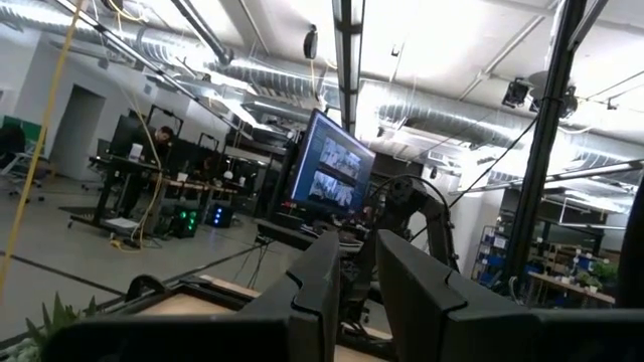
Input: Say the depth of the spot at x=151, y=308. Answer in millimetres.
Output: approx. 646 mm
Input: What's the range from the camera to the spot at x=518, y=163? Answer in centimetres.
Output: approx. 445.3 cm
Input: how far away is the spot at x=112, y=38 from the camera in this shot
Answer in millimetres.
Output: approx. 4609 mm
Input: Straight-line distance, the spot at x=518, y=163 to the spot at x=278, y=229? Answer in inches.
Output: approx. 165.3 in
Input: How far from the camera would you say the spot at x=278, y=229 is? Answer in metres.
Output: approx. 1.431 m
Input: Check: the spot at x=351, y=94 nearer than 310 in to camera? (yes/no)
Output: yes
